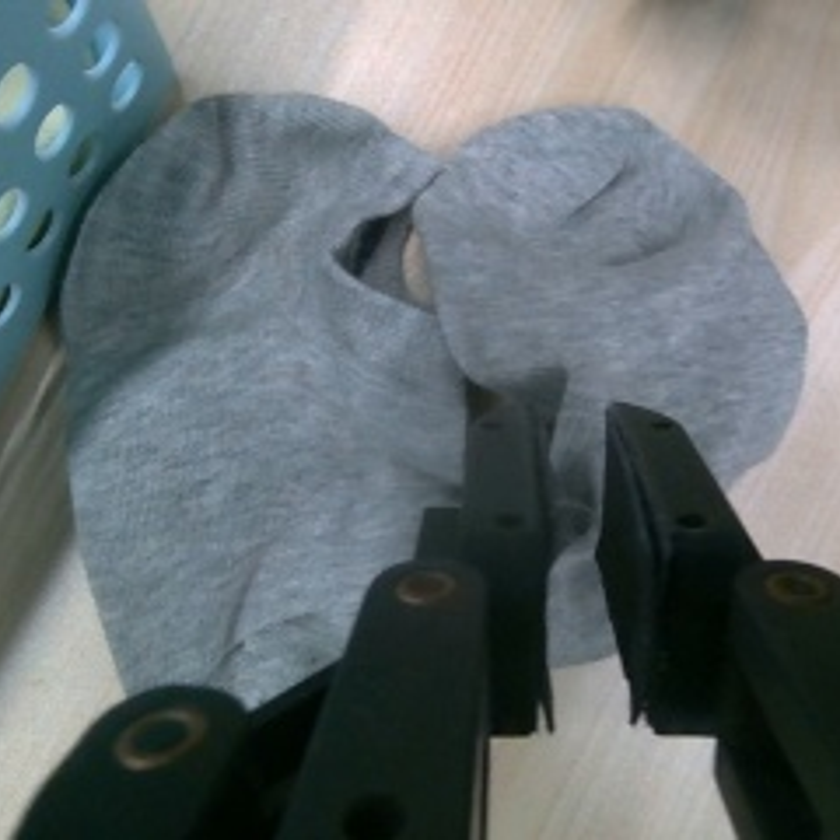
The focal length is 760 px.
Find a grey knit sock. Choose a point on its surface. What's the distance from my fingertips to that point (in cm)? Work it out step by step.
Where the fingertips would meet: at (566, 463), depth: about 11.2 cm
Grey knit sock: at (267, 397), depth: about 14.5 cm
Forward = object depth - fingertip depth = 14.5 - 11.2 = 3.3 cm
Right of the fingertips: about -5.4 cm
Down from the fingertips: about -1.1 cm
Total distance = sqrt(forward^2 + right^2 + down^2) = sqrt(3.3^2 + (-5.4)^2 + (-1.1)^2) = 6.4 cm
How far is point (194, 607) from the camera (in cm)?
14.2
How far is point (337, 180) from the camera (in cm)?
14.7
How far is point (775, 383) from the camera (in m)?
0.152
